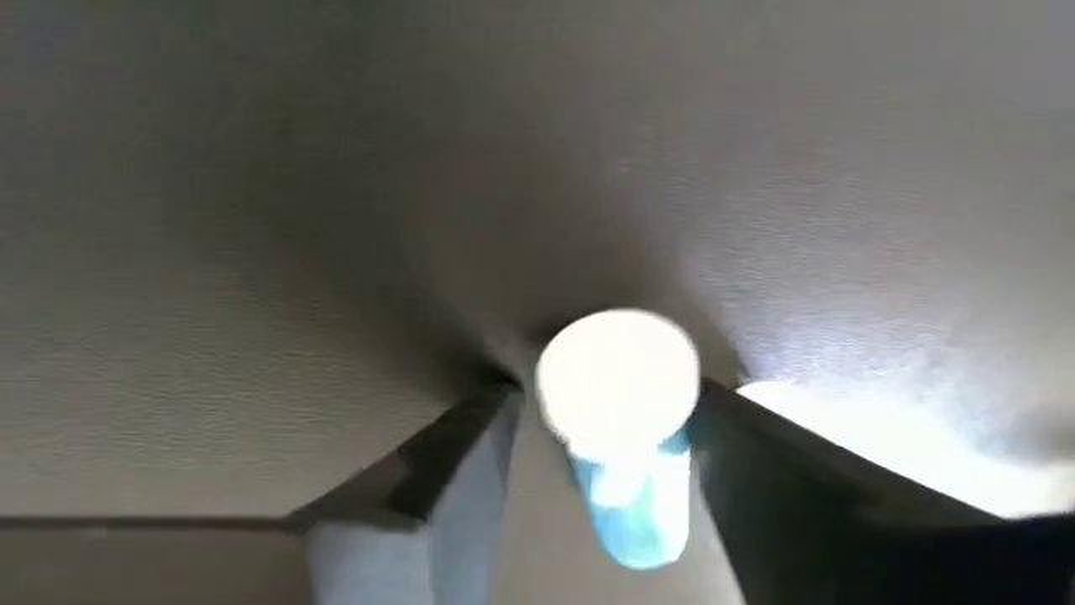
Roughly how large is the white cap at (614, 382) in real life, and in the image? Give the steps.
Physical size ≈ 2.8 cm
Edges: (539, 402), (697, 362)
Size in pixels = √((697 - 539)² + (402 - 362)²) = 163 px
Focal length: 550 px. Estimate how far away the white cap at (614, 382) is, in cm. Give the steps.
Distance = focal length × physical size / size in pixels = 550 × 2.8 / 163 = 9.4 cm
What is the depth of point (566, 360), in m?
0.088
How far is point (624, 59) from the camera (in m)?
0.068
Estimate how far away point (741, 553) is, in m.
0.081
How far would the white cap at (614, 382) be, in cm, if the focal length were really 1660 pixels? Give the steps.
Distance = focal length × physical size / size in pixels = 1660 × 2.8 / 163 = 28.5 cm
